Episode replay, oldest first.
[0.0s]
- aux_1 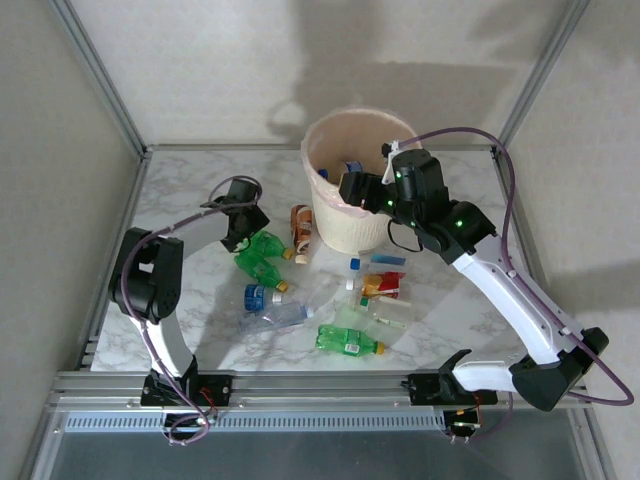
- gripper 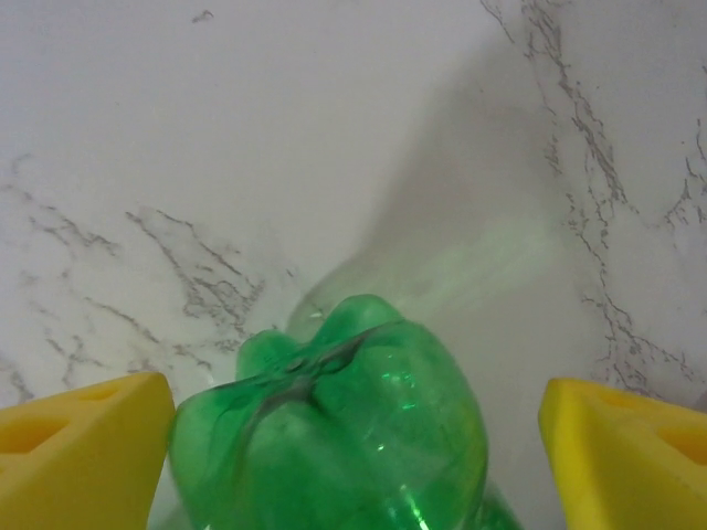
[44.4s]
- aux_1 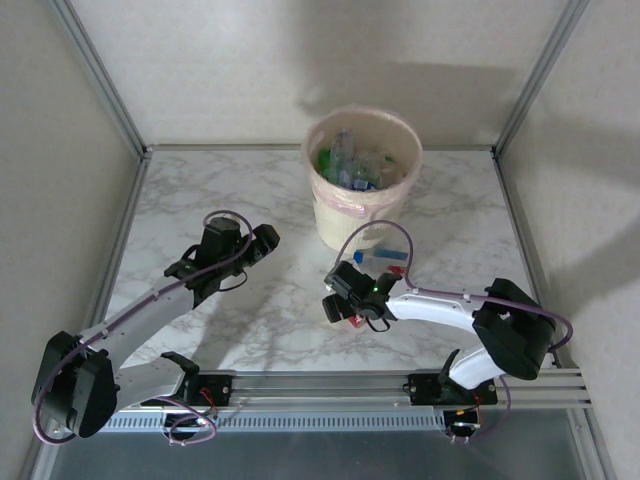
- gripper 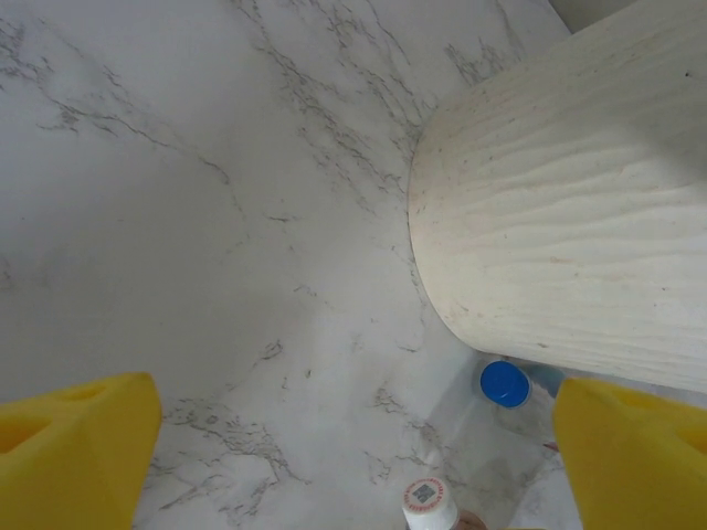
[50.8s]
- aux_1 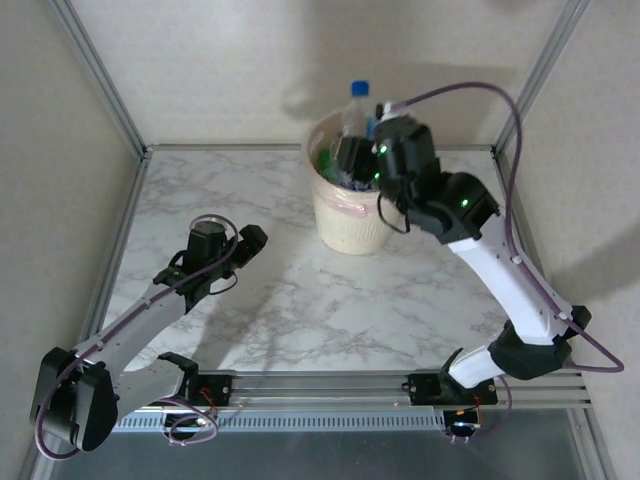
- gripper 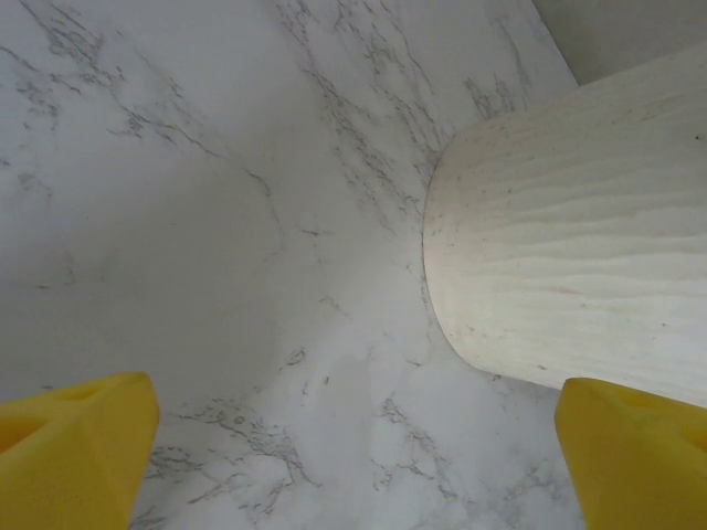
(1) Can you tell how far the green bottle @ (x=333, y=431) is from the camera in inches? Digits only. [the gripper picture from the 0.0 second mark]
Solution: 3.0
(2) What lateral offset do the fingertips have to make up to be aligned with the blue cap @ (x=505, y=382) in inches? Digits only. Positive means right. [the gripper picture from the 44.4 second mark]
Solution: +4.2
